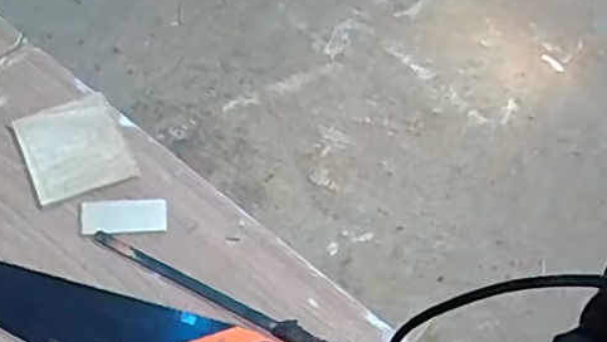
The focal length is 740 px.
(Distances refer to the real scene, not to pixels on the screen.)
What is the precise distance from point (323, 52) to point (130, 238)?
53.97 inches

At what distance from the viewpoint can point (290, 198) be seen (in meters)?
1.785

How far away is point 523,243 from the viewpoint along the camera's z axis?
179.4cm

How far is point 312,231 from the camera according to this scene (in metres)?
1.753

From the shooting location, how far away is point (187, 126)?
1.892 meters

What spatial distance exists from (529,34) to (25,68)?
5.568 feet

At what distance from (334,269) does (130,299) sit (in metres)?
0.963

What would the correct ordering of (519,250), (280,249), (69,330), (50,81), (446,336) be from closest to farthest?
1. (69,330)
2. (280,249)
3. (50,81)
4. (446,336)
5. (519,250)

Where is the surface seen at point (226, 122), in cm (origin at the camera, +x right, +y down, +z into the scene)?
(-19.7, -12.3, 189.8)

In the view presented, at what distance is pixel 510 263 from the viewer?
1.769 meters

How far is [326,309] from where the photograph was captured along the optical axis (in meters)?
0.788

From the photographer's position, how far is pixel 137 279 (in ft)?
2.575

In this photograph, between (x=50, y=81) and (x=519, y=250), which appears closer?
(x=50, y=81)

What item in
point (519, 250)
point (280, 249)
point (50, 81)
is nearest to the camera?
point (280, 249)

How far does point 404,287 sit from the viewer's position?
1675mm

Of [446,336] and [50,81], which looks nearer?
[50,81]

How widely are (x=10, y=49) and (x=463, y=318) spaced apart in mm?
1100

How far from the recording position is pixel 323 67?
2.061 m

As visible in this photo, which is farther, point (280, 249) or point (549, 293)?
point (549, 293)

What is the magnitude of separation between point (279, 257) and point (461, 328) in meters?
0.918

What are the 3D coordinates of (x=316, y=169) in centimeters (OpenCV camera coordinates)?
(3.1, -0.4, 185.3)

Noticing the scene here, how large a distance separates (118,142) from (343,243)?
3.058ft

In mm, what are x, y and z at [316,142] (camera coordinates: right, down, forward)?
(31, -71, 1893)
